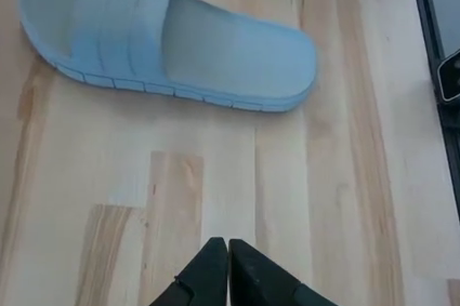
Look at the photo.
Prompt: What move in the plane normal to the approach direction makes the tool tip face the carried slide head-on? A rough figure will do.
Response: Aiming the tool tip at the carried slide without moving forward requires 46 mm to the left and 71 mm up.

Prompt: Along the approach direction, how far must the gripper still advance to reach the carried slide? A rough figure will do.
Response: Along where the gripper points, the separation between its tips and the carried slide is 185 mm.

